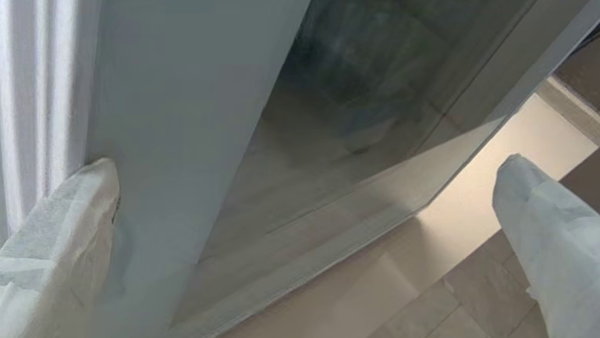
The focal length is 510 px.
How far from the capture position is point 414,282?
1.500ft

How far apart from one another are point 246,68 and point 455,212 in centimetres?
44.2

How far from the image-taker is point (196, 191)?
0.18 m

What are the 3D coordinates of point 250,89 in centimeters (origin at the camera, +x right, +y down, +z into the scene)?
(-1.6, -2.5, 16.0)

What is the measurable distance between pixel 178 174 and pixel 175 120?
0.03m

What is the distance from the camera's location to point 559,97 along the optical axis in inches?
31.50

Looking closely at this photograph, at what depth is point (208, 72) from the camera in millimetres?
142

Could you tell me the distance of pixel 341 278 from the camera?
0.42 meters

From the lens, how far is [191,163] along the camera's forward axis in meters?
0.17

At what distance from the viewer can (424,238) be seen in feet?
1.65

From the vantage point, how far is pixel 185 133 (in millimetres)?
155

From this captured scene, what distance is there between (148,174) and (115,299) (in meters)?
0.07

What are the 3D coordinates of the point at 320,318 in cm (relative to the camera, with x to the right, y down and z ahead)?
(1.5, 11.7, 39.2)

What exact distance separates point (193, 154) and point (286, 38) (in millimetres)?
48

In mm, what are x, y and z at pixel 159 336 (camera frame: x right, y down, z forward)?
(-80, 95, 278)

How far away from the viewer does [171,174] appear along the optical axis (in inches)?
6.50
